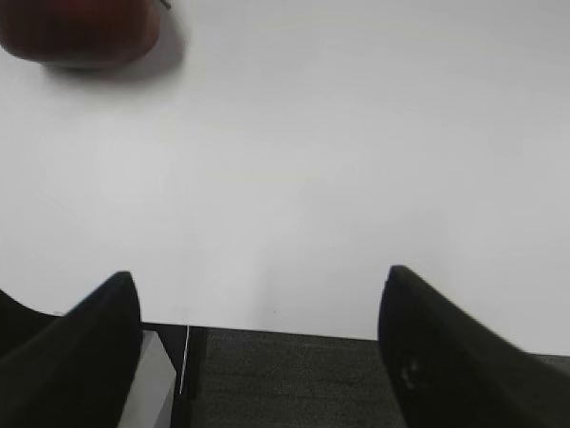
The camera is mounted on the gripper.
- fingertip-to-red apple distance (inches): 6.7
